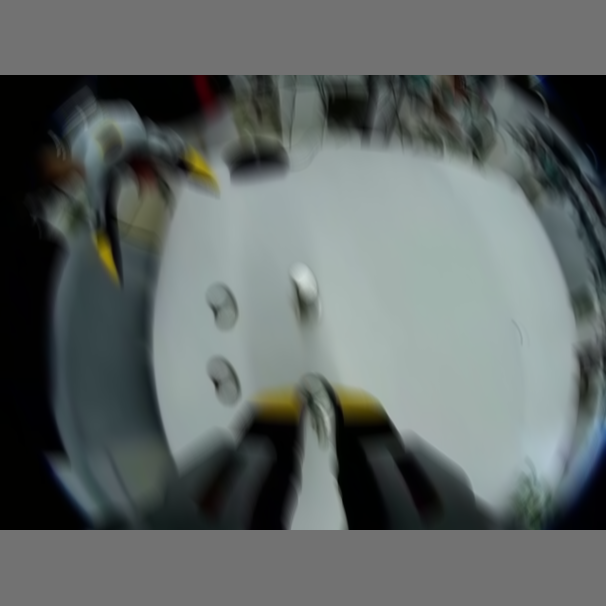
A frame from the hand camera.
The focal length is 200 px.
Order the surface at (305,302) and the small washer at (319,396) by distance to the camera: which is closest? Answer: the small washer at (319,396)
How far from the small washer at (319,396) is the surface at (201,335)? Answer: 16.7 cm
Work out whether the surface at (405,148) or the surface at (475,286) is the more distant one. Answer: the surface at (405,148)
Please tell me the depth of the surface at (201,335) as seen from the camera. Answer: 21.4 cm
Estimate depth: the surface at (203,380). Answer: 20.0 cm
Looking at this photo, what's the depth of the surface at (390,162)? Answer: 30.0 cm
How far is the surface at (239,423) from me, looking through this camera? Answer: 18.8 cm
